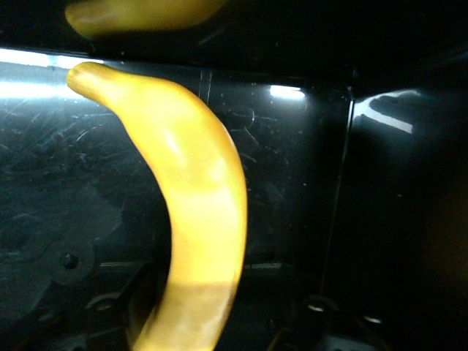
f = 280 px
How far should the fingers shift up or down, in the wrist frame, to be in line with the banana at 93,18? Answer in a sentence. The banana at 93,18 is 12.3 cm up.
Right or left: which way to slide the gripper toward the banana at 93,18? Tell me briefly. Easy: left.
